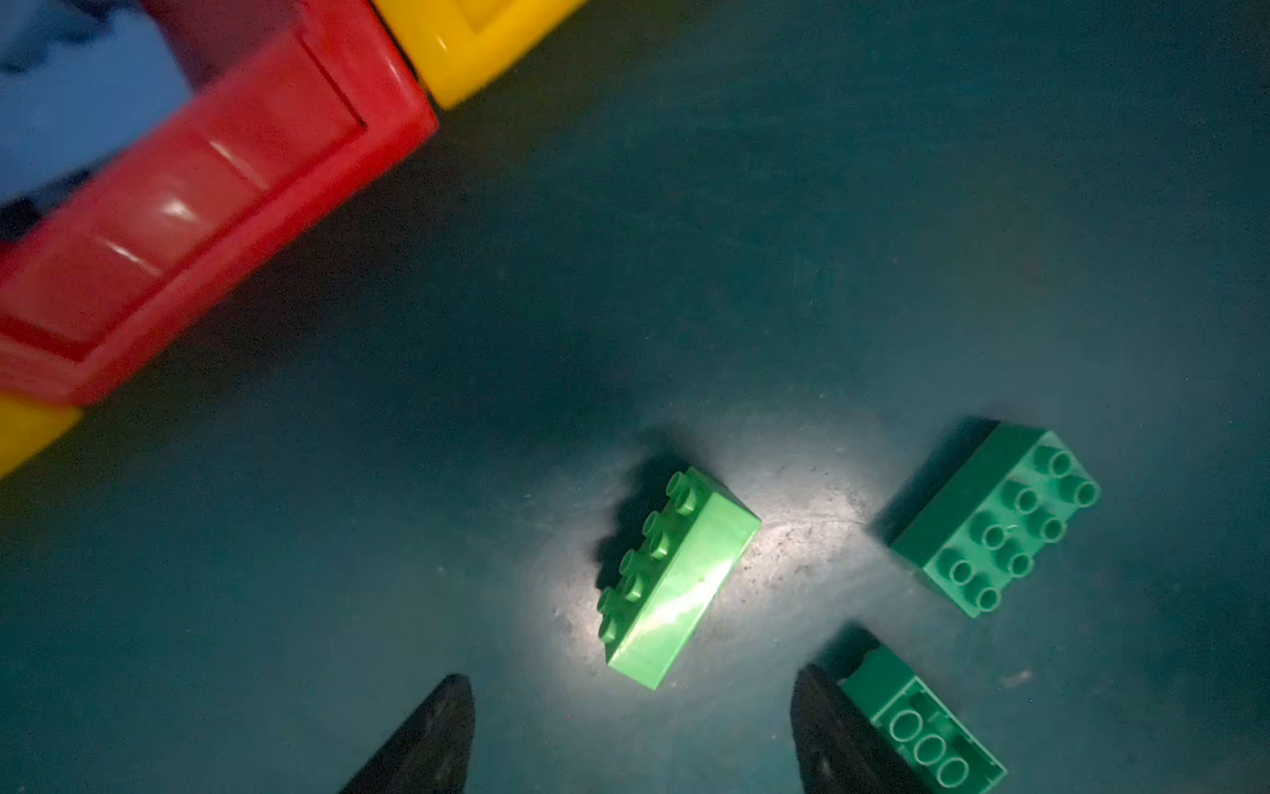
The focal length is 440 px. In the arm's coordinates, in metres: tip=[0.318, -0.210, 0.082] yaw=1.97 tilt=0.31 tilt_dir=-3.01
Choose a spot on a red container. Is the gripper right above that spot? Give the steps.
Red container: pixel (311, 108)
Where the gripper would land: (608, 529)
Offset right in the image ≈ -0.066 m
Offset up in the image ≈ 0.111 m
Image right, in the arm's axes = (cos(yaw), sin(yaw)) = (cos(1.97), sin(1.97)) = (-0.389, 0.921)
Image up, in the arm's axes = (-sin(yaw), cos(yaw)) = (-0.921, -0.389)
Move = offset right × image right + offset up × image up = -0.066 × (-0.389, 0.921) + 0.111 × (-0.921, -0.389) = (-0.077, -0.104) m
Goal = tip + move = (0.318, -0.210) + (-0.077, -0.104) = (0.241, -0.314) m
Distance to move = √((-0.077)² + (-0.104)²) = 0.129 m
Lined up (within 0.02 m)? 0.129 ≥ 0.02, so no
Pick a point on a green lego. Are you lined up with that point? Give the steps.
Green lego: pixel (698, 533)
Where the gripper would land: (608, 529)
Offset right in the image ≈ 0.027 m
Offset up in the image ≈ 0.009 m
Image right, in the arm's axes = (cos(yaw), sin(yaw)) = (cos(1.97), sin(1.97)) = (-0.389, 0.921)
Image up, in the arm's axes = (-sin(yaw), cos(yaw)) = (-0.921, -0.389)
Move = offset right × image right + offset up × image up = 0.027 × (-0.389, 0.921) + 0.009 × (-0.921, -0.389) = (-0.019, 0.021) m
Goal = tip + move = (0.318, -0.210) + (-0.019, 0.021) = (0.299, -0.189) m
Distance to move = √((-0.019)² + 0.021²) = 0.028 m
Lined up (within 0.02 m)? 0.028 ≥ 0.02, so no
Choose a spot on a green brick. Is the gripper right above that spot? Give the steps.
Green brick: pixel (954, 765)
Where the gripper would land: (608, 529)
Offset right in the image ≈ 0.140 m
Offset up in the image ≈ -0.095 m
Image right, in the arm's axes = (cos(yaw), sin(yaw)) = (cos(1.97), sin(1.97)) = (-0.389, 0.921)
Image up, in the arm's axes = (-sin(yaw), cos(yaw)) = (-0.921, -0.389)
Move = offset right × image right + offset up × image up = 0.140 × (-0.389, 0.921) + (-0.095) × (-0.921, -0.389) = (0.033, 0.166) m
Goal = tip + move = (0.318, -0.210) + (0.033, 0.166) = (0.351, -0.044) m
Distance to move = √(0.033² + 0.166²) = 0.169 m
Lined up (within 0.02 m)? 0.169 ≥ 0.02, so no
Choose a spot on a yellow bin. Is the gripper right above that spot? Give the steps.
Yellow bin: pixel (460, 40)
Where the gripper would land: (608, 529)
Offset right in the image ≈ -0.034 m
Offset up in the image ≈ 0.126 m
Image right, in the arm's axes = (cos(yaw), sin(yaw)) = (cos(1.97), sin(1.97)) = (-0.389, 0.921)
Image up, in the arm's axes = (-sin(yaw), cos(yaw)) = (-0.921, -0.389)
Move = offset right × image right + offset up × image up = -0.034 × (-0.389, 0.921) + 0.126 × (-0.921, -0.389) = (-0.103, -0.080) m
Goal = tip + move = (0.318, -0.210) + (-0.103, -0.080) = (0.215, -0.290) m
Distance to move = √((-0.103)² + (-0.080)²) = 0.130 m
Lined up (within 0.02 m)? 0.130 ≥ 0.02, so no
